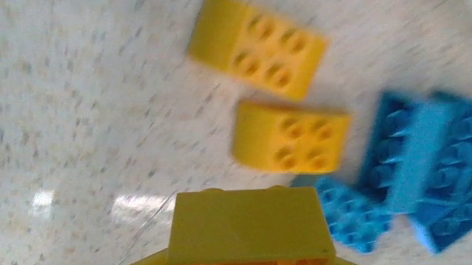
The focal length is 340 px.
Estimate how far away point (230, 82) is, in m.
0.170
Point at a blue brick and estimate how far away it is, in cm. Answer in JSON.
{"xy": [440, 225], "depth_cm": 21.6}
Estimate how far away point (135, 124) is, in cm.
16.6
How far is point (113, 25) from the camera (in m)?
0.148
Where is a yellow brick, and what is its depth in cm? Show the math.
Pixel: (243, 40)
Endpoints: (197, 21), (314, 71)
Size in the image = sqrt((314 - 197)^2 + (71 - 21)^2) = 127 px
Physical size: about 5.9 cm
Distance = focal length * physical size / size in the image = 340 * 5.9 / 127 = 15.8 cm
